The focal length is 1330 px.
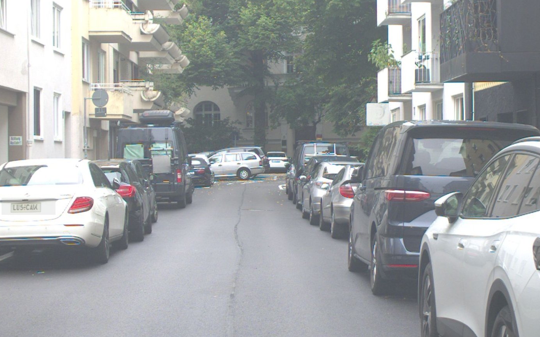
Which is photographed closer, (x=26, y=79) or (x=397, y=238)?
(x=397, y=238)

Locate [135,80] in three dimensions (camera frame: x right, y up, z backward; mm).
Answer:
(-5612, 3643, -55390)

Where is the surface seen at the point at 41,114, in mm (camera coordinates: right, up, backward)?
(-6213, 1453, -36107)

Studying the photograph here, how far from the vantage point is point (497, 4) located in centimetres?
2424

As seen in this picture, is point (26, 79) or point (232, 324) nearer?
point (232, 324)

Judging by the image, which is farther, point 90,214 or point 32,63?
point 32,63

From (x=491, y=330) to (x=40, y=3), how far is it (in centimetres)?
3031

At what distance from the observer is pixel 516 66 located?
24.1 meters

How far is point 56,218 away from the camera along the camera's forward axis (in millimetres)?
17541

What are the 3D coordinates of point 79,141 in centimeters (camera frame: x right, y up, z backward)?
(-626, 87, -4362)

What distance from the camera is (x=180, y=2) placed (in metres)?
65.6

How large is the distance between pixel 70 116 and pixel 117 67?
1002 cm

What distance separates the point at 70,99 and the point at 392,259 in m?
29.2

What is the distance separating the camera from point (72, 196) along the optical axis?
17.6m

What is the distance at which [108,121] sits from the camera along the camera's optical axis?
48.2 m

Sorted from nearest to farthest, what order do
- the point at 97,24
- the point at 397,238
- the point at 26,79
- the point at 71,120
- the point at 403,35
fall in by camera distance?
the point at 397,238
the point at 26,79
the point at 71,120
the point at 97,24
the point at 403,35

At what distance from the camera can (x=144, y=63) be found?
202 ft

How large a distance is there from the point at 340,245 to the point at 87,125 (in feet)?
72.0

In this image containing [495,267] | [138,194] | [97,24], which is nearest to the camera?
[495,267]

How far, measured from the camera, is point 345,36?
2226 inches

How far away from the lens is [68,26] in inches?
1628

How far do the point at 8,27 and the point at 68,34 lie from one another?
939cm

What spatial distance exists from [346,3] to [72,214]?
3685 centimetres
